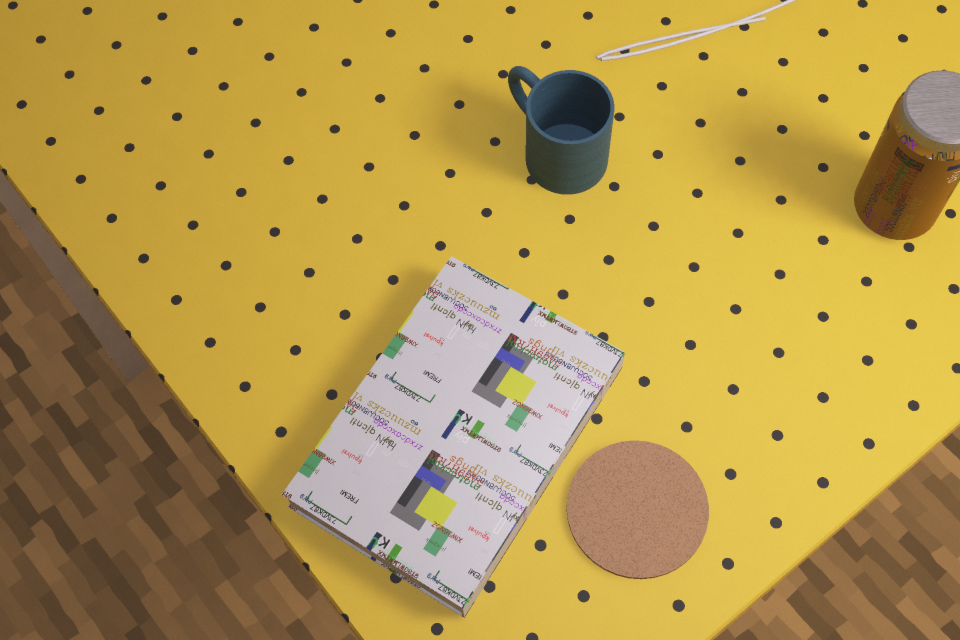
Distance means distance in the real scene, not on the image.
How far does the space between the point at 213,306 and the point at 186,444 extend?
85.2 cm

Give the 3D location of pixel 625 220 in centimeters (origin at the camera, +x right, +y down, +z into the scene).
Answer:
(11.6, -7.9, 106.2)

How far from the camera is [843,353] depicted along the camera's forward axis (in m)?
1.010

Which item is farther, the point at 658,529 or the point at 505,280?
the point at 505,280

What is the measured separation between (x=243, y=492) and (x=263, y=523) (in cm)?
5.3

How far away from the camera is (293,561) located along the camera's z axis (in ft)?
5.826

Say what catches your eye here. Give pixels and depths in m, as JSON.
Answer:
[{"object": "mug", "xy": [566, 118], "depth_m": 1.088}, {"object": "coaster", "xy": [637, 509], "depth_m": 0.960}]

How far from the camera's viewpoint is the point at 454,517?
933mm

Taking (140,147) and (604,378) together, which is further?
(140,147)

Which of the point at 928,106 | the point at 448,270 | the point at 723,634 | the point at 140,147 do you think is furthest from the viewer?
the point at 723,634

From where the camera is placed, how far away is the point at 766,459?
977mm

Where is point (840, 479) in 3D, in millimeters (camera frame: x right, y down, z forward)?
(261, 116, 969)

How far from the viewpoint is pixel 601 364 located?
97.8cm

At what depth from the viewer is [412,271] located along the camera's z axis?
1.047 metres

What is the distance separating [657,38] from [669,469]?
0.381m

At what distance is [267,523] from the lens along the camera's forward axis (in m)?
1.798

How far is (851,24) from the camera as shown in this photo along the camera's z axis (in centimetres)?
113.5

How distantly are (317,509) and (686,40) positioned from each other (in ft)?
1.660
